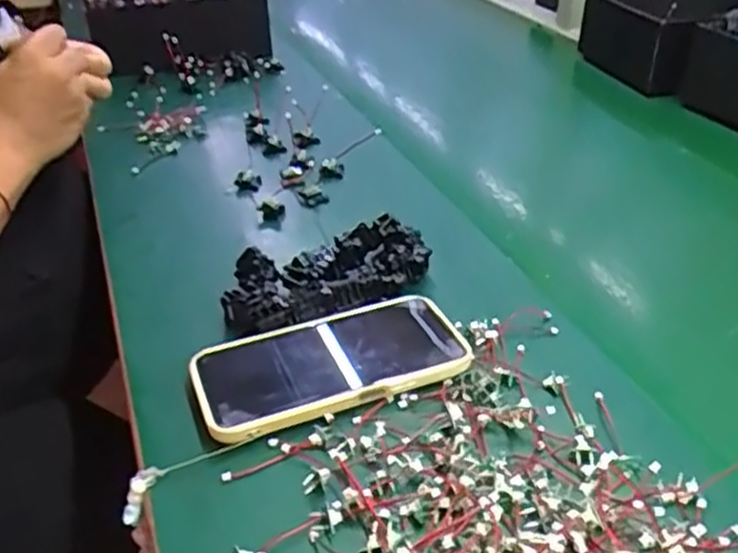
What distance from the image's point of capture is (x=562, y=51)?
50.24 inches

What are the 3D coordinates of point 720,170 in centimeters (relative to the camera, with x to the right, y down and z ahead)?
(49.5, -15.0, 106.3)

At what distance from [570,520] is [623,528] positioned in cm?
3.6

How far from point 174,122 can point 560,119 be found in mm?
690

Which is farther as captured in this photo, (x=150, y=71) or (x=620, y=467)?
(x=150, y=71)

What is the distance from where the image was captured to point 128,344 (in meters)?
0.521

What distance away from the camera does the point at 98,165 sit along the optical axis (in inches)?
29.50

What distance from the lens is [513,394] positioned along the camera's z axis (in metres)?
0.460

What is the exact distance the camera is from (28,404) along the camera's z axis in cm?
63.7

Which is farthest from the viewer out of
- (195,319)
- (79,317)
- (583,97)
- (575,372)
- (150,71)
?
(583,97)

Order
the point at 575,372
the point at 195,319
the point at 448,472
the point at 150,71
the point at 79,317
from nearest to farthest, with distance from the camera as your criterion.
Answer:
the point at 448,472
the point at 575,372
the point at 195,319
the point at 79,317
the point at 150,71

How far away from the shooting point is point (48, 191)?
2.035ft

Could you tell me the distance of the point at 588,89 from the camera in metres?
1.179

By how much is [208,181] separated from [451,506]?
431 millimetres

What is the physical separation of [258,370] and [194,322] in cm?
9.9

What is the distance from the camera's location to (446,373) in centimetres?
46.9

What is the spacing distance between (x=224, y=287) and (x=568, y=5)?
0.889m

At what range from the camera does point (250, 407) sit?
17.41 inches

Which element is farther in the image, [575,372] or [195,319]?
[195,319]

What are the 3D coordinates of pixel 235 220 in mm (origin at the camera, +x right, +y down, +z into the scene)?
(-116, -49, 658)

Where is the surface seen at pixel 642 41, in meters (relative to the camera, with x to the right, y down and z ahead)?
(0.343, -0.295, 0.946)

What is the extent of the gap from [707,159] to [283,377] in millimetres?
833

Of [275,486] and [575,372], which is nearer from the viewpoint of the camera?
[275,486]
